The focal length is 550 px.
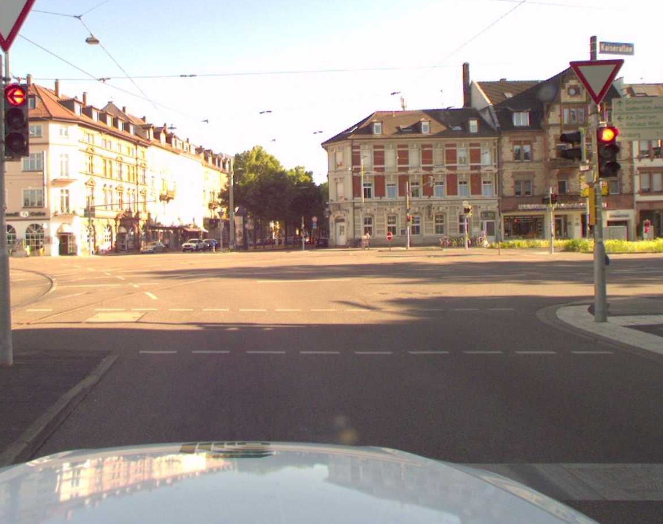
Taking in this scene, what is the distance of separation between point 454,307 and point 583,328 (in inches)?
101

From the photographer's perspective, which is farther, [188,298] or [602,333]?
[188,298]

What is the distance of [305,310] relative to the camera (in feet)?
35.6

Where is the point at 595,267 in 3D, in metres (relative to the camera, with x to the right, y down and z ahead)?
(9.12, 0.13, 22.35)

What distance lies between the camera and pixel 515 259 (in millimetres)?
27088

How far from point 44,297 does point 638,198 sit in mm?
64614

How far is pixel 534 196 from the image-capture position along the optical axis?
205 feet

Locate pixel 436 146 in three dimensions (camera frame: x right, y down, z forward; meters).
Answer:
(10.17, -11.95, 60.29)

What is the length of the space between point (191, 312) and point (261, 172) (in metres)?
58.8

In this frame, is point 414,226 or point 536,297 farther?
point 414,226

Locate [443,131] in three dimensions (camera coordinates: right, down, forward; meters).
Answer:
(11.06, -13.67, 61.01)

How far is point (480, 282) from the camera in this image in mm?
16685

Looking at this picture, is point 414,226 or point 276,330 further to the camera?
point 414,226

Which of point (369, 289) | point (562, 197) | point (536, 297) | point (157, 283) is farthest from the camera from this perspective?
point (562, 197)

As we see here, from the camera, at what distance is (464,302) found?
1247 cm

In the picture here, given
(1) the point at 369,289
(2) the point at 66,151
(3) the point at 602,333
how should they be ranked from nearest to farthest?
(3) the point at 602,333 → (1) the point at 369,289 → (2) the point at 66,151

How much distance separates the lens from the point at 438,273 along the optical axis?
19793 mm

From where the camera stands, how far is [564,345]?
26.7ft

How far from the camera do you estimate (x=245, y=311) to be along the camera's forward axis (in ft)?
33.5

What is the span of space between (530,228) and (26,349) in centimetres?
6365

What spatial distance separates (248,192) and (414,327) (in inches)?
2289

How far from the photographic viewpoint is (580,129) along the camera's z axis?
9848 millimetres

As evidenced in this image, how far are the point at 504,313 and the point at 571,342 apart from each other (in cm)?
263
